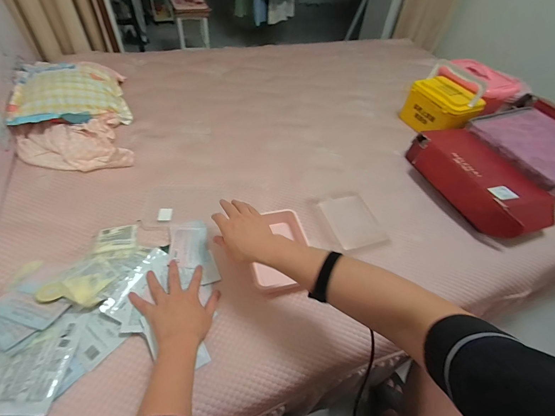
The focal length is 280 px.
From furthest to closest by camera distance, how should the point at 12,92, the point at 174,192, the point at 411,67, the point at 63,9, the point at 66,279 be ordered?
the point at 411,67, the point at 63,9, the point at 12,92, the point at 174,192, the point at 66,279

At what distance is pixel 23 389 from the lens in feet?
1.45

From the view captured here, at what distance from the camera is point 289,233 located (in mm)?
715

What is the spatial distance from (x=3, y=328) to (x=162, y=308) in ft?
0.92

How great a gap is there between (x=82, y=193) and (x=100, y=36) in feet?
3.43

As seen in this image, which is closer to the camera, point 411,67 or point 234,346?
point 234,346

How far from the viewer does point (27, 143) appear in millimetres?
840

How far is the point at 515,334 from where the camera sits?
152.8cm

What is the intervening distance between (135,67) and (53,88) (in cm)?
45.6

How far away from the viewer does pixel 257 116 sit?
1.06m

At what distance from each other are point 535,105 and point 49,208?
64.85 inches

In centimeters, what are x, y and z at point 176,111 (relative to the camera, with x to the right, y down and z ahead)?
(-36.8, -35.0, 102.0)

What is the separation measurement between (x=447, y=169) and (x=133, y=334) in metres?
0.88

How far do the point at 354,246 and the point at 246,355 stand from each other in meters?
0.34

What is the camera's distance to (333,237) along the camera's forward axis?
0.71 m

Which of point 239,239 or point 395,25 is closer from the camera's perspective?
point 239,239

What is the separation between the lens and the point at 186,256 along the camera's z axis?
63.2 centimetres

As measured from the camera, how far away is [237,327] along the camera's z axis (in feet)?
1.80

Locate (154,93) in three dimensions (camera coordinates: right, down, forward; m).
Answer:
(-0.479, -0.446, 1.087)

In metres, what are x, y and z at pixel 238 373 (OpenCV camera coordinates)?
(-0.071, 0.295, 0.499)

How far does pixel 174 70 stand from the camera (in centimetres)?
124.6

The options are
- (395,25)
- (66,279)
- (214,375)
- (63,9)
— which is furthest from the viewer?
(395,25)

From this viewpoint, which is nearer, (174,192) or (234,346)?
(234,346)
